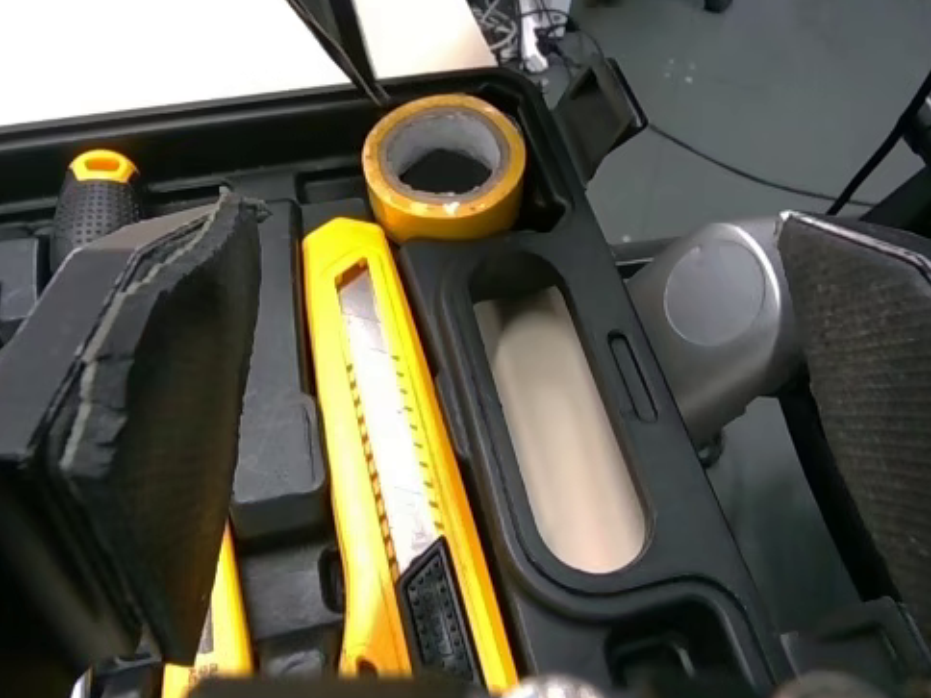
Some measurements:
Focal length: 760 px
[request] check: width of the yellow tape roll near column 445, row 154 < 110 millimeters? Yes or no?
[reply] yes
[request] The yellow tester pen near column 420, row 593 and the yellow tape roll near column 445, row 154: which is further from the camera?
[reply] the yellow tape roll
